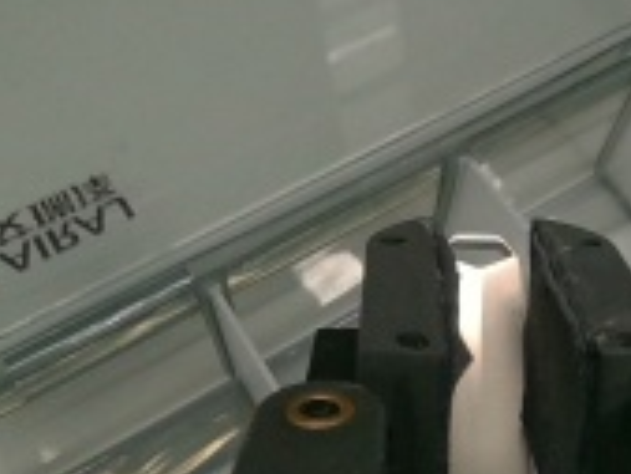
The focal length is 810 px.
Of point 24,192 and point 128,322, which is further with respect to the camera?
point 24,192

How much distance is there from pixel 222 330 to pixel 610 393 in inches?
2.85

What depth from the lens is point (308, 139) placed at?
197 millimetres

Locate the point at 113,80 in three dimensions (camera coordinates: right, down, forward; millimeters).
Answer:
(-48, -38, 209)

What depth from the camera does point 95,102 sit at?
0.673ft

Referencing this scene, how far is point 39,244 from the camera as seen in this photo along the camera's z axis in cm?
16.6

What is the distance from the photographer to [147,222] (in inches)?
7.37

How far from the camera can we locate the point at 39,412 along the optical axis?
0.13 m

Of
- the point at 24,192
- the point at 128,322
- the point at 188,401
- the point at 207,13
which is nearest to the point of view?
the point at 128,322

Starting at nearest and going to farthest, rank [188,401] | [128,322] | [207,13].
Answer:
[128,322], [188,401], [207,13]

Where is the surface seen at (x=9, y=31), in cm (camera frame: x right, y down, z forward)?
(-7.5, -5.0, 21.7)

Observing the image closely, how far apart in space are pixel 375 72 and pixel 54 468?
11.7 centimetres

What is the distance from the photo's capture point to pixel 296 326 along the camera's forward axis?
0.17m

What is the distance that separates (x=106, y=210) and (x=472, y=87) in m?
0.09

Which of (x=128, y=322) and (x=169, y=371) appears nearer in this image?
(x=128, y=322)

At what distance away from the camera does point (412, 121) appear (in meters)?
0.20

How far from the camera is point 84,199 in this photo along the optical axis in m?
0.17

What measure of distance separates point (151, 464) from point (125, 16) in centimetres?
11.7

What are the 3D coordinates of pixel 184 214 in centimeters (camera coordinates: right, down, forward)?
(-2.8, -0.5, 18.8)

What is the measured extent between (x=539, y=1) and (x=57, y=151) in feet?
0.42

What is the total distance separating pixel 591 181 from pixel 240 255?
0.10m

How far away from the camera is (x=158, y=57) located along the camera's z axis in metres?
0.21

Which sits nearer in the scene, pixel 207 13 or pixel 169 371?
pixel 169 371
